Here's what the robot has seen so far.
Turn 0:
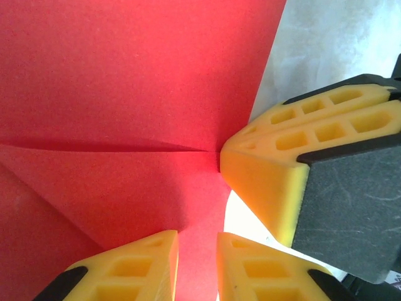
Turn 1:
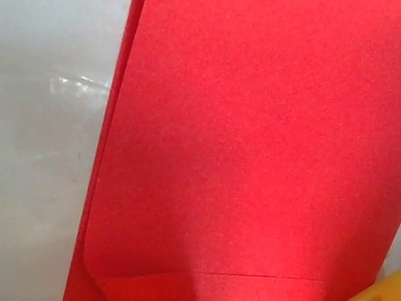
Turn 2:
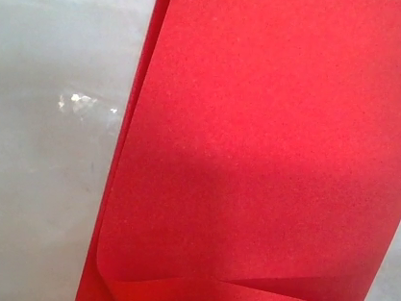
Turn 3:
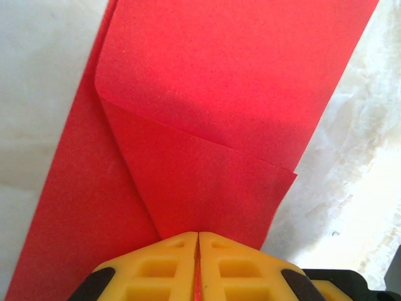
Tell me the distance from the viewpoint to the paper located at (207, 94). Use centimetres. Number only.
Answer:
7.7
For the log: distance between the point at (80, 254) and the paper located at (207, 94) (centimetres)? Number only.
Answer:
6.0
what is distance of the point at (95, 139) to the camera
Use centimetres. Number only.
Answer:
6.2
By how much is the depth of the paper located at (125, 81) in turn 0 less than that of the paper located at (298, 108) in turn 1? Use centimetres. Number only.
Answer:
2.7
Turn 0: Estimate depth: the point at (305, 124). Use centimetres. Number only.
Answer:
8.4
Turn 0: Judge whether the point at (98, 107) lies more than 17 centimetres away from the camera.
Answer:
No
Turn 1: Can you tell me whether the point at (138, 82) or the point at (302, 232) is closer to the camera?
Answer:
point at (138, 82)
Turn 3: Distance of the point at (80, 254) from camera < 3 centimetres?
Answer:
No
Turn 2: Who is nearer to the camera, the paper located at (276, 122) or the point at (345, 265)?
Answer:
paper located at (276, 122)
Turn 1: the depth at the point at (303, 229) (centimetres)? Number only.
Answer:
10.7
